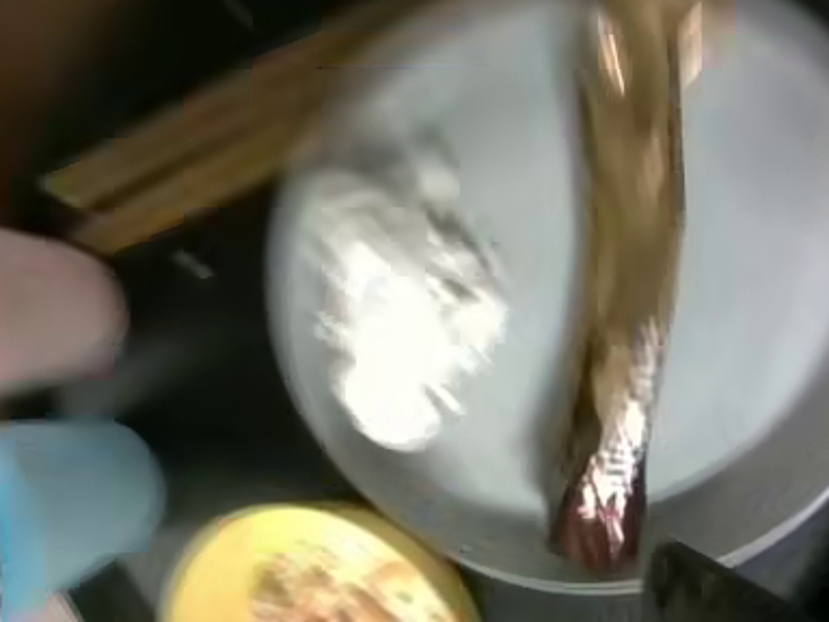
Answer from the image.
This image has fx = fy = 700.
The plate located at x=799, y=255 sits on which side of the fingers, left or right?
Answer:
Right
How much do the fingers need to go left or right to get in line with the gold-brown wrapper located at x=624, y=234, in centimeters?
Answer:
Right by 9.9 centimeters
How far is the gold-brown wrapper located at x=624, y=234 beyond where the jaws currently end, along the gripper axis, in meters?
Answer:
Around 0.145 meters
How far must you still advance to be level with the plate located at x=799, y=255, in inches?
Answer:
Around 4.9 inches
